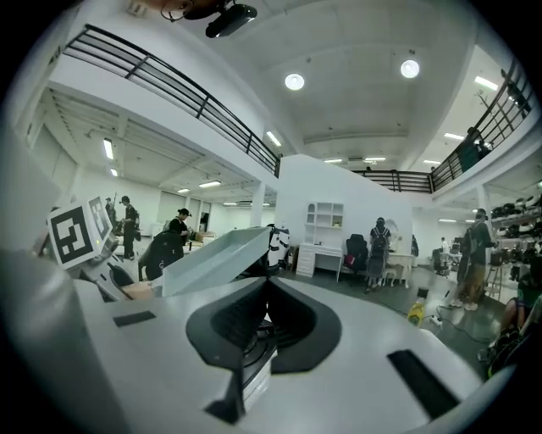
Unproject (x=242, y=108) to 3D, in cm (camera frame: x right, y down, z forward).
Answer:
(-85.1, -314.8, 302.2)

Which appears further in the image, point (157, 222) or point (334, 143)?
point (334, 143)

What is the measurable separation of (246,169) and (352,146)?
6053mm

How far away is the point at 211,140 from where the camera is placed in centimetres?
209.5

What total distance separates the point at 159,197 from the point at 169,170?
102.92 inches

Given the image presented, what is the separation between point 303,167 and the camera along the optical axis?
3756 millimetres

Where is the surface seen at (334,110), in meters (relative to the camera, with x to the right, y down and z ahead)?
(2.491, -4.224, 3.951)

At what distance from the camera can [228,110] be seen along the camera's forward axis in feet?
7.961

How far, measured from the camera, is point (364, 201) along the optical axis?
286.0cm

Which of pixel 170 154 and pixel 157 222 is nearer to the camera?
pixel 170 154

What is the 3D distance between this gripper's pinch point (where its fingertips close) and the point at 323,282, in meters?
2.988

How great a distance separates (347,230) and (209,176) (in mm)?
4520

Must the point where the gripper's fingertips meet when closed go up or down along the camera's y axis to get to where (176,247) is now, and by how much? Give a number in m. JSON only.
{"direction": "down", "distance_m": 0.234}

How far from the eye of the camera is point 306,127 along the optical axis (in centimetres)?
528.2

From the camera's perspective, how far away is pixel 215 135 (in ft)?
7.028

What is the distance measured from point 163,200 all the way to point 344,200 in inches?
296.79

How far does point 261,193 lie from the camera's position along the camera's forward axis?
11.634 ft

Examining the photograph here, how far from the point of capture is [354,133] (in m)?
4.828

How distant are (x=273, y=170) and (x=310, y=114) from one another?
3106 mm

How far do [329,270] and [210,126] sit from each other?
4580 mm

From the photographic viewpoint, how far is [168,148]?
229.0cm

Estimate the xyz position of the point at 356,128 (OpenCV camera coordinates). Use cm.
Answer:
(384.5, -396.4, 446.8)

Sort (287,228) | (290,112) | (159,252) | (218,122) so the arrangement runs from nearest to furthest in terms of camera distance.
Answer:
(159,252), (218,122), (287,228), (290,112)

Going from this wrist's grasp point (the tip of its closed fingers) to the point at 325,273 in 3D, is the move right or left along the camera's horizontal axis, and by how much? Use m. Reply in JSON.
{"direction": "right", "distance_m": 1.423}

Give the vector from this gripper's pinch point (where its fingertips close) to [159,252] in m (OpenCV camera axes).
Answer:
(-0.977, 0.264, 0.779)

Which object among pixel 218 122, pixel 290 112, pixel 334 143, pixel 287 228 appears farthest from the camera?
pixel 334 143
